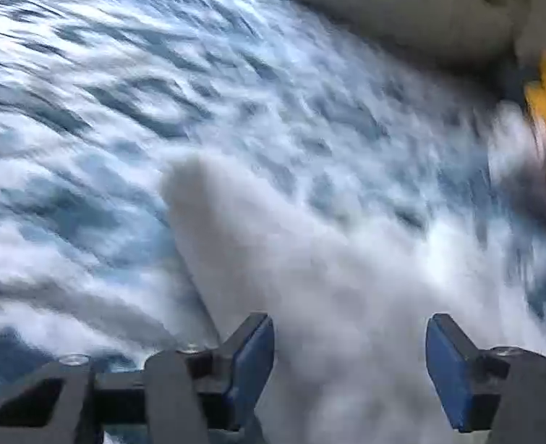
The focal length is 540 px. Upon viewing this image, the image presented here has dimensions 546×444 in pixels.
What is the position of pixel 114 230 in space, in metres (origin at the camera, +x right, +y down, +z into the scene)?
(-0.073, 0.004, 0.239)

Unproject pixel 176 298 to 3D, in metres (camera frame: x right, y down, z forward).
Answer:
(-0.041, 0.032, 0.224)

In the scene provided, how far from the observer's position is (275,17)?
73.3 centimetres

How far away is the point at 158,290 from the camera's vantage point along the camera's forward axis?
0.730 ft

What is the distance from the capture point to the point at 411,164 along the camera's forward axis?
48.7cm

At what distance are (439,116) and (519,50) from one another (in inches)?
16.39

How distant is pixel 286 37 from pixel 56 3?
31.4 centimetres

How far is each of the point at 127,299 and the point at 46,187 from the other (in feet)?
0.241

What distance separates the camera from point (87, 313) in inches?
7.66

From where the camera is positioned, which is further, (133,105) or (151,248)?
(133,105)

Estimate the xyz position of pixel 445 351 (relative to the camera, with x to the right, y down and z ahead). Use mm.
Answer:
(37, 29, 111)

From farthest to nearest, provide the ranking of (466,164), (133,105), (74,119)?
1. (466,164)
2. (133,105)
3. (74,119)

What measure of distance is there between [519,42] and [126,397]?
105.6 cm

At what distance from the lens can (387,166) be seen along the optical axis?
0.460m

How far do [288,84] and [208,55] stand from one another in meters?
0.085

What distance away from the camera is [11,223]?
211 millimetres

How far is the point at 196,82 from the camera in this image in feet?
1.354

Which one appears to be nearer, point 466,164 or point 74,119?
point 74,119

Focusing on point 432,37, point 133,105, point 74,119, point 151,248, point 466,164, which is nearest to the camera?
point 151,248

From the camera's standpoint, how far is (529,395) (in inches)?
3.08

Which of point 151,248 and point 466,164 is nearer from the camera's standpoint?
point 151,248

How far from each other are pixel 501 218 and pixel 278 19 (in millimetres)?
422

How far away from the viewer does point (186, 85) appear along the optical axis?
0.400m
